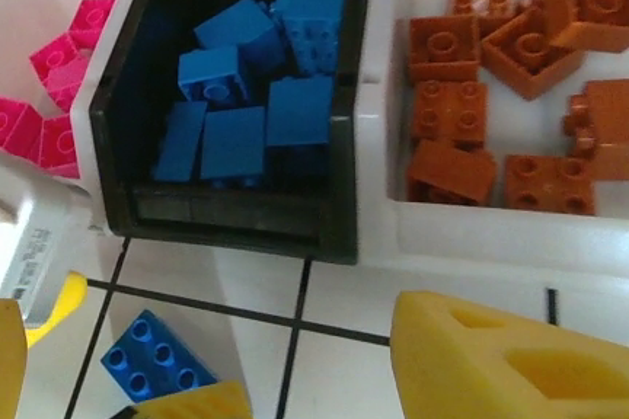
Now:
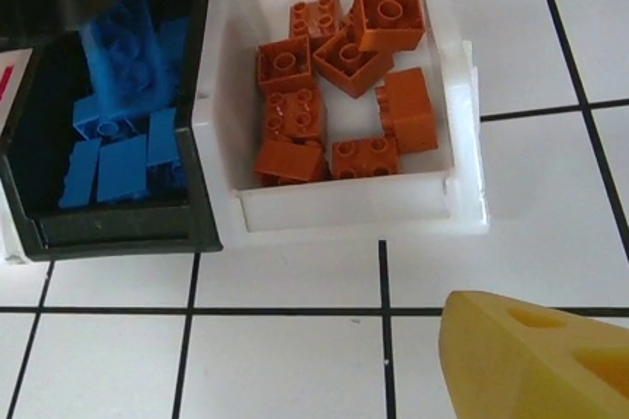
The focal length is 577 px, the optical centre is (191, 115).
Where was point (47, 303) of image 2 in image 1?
[120, 281]
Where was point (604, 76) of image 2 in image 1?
out of view
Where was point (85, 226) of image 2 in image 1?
[186, 207]
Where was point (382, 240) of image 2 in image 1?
[552, 289]
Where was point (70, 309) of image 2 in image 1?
[148, 293]
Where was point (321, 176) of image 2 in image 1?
[495, 198]
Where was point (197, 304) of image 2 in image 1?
[305, 318]
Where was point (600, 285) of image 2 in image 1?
out of view
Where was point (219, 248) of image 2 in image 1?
[351, 262]
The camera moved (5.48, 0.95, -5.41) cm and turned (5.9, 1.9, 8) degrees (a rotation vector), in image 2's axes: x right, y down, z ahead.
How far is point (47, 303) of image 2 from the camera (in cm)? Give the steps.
Same point in image 1: (120, 281)
Lens distortion: small
Without the rotation = (120, 281) rotated by (-5.9, -1.9, -8) degrees = (127, 358)
Parallax in x = 127 − 47 = 80 px
Pixels from centre = 127 − 191 = -64 px
Depth = (focal length × move right − pixels from centre × move ahead) / parallax = (577 × 5.48 − (-64) × (-5.41)) / 80 = (3161.96 − 346.24) / 80 = 2815.72 / 80 = 35.2 cm
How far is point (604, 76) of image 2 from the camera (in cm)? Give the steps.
Same point in image 1: out of view, so can't triangulate
Estimated depth ≈ 28.5 cm
